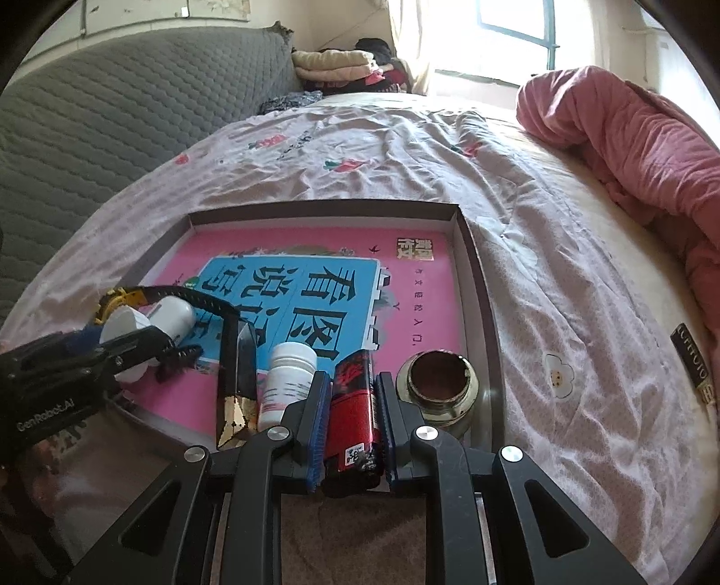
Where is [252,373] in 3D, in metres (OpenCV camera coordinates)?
(-0.055, 0.034, 0.139)

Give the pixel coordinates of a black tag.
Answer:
(690,356)

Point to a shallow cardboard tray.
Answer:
(477, 279)

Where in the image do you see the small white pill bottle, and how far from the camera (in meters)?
[288, 383], 0.123 meters

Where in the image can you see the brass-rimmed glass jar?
(439,387)

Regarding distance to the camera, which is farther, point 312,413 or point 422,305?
point 422,305

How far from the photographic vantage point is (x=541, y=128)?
562 millimetres

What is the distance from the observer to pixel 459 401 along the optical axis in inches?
4.06

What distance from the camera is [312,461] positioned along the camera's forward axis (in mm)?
72

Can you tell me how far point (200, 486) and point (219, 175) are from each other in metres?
0.510

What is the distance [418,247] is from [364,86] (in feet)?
5.628

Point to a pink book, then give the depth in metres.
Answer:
[315,288], 0.205 metres

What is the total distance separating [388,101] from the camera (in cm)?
101.9

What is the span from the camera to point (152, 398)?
0.146m

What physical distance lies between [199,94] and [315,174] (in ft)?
2.832

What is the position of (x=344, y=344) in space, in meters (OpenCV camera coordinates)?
(-0.006, 0.022, 0.168)

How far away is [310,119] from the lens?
62.8cm

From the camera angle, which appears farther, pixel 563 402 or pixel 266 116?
pixel 266 116

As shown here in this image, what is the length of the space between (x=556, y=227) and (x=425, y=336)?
0.668 feet

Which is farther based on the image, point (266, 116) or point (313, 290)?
point (266, 116)

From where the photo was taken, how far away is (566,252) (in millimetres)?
206

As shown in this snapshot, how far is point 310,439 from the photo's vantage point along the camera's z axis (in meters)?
0.077
